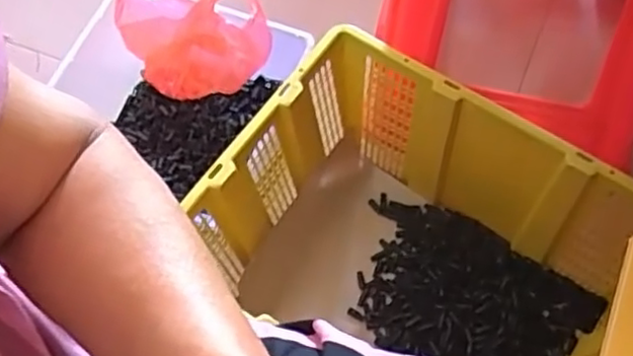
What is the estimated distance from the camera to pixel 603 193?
70.5 cm

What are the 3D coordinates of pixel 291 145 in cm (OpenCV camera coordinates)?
(-2.8, -3.7, 80.6)

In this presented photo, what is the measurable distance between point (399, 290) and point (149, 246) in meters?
0.613

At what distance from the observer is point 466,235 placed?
2.930 ft

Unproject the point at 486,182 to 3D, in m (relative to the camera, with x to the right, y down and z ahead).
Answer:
(0.213, 0.005, 0.823)

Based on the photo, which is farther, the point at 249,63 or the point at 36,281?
the point at 249,63

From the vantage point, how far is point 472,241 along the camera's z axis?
0.882m

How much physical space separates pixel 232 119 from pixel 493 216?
1.282ft

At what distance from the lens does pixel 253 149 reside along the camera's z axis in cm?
76.1

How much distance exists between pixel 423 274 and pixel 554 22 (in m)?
0.576

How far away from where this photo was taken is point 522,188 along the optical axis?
0.781m

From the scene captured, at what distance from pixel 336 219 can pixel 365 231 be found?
0.044m

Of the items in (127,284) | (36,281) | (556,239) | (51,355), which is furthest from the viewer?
(556,239)

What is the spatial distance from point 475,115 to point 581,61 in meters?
0.572

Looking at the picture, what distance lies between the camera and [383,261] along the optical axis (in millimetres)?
902

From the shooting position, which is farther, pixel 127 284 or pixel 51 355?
pixel 51 355

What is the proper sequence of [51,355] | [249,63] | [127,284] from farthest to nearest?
[249,63]
[51,355]
[127,284]

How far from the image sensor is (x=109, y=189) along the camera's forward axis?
0.318 m

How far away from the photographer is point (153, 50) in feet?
3.296

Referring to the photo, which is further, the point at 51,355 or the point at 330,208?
the point at 330,208

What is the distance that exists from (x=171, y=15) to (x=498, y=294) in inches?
23.19

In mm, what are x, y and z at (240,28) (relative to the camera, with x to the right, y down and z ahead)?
(-100, -199, 937)

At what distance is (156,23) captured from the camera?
979 mm
